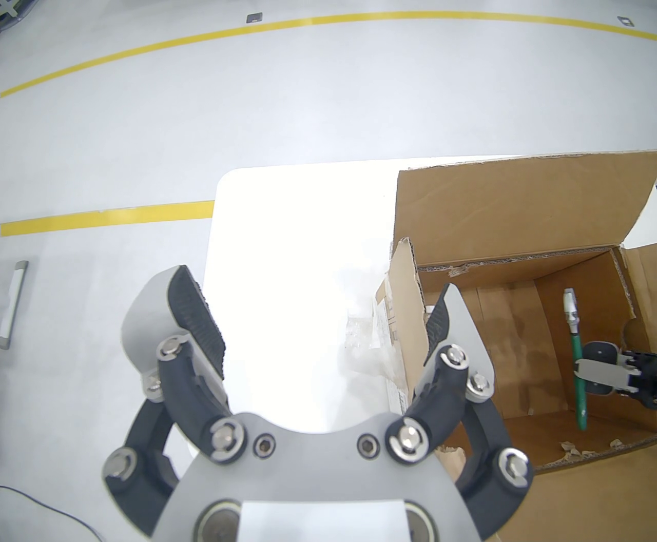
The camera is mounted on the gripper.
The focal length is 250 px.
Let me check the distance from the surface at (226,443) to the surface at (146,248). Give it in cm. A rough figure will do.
146 cm
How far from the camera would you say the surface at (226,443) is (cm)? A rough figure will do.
6 cm
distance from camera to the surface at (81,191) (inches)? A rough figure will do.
53 in
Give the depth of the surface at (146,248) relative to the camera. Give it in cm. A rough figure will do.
122 cm
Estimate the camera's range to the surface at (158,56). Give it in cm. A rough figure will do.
161 cm
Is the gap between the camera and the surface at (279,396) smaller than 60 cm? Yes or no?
yes
